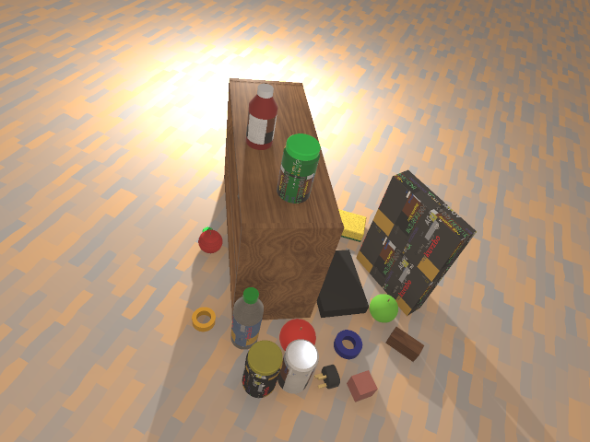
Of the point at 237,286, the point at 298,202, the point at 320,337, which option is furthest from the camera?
the point at 320,337

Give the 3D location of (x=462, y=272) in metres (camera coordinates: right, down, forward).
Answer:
(0.465, 0.142, 1.179)

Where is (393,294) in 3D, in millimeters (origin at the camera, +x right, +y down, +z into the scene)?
(247, 185, 1068)

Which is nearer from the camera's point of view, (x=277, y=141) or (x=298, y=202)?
(x=298, y=202)

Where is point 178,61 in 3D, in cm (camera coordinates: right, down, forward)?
(-45.9, -63.0, 167.0)

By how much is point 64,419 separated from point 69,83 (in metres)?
1.14

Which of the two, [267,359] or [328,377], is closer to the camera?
[267,359]

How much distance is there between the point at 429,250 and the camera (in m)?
0.91

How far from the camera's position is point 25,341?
0.87 meters

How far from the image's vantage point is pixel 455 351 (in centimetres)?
101.0

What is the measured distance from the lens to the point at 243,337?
0.89 metres

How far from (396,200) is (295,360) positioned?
1.340ft

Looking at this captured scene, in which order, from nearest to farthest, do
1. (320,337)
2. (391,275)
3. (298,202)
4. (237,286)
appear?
1. (298,202)
2. (237,286)
3. (320,337)
4. (391,275)

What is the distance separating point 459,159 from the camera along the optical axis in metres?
1.53

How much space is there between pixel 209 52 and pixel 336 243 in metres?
1.29

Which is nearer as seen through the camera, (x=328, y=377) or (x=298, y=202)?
(x=298, y=202)

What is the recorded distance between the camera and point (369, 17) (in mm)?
2263

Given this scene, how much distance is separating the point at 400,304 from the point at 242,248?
19.17 inches

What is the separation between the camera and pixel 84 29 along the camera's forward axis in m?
1.71

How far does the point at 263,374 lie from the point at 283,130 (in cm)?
50.5

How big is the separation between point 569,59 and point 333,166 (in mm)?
1810

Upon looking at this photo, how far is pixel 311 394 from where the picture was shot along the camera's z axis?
88.7 centimetres

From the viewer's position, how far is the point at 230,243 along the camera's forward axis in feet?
3.61
